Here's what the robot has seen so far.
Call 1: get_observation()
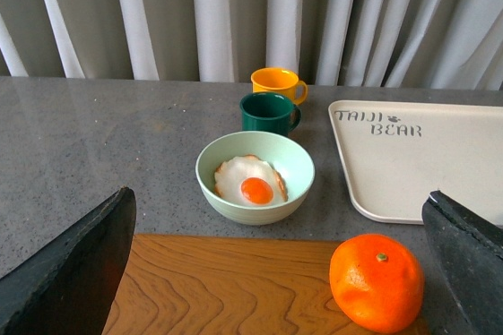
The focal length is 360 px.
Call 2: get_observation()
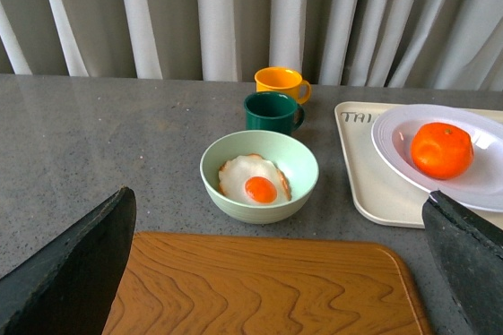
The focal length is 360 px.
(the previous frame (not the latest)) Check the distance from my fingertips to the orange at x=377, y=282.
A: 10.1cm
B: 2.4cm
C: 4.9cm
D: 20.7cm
D
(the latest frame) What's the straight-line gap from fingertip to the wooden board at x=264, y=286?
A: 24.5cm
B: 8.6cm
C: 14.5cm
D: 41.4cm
A
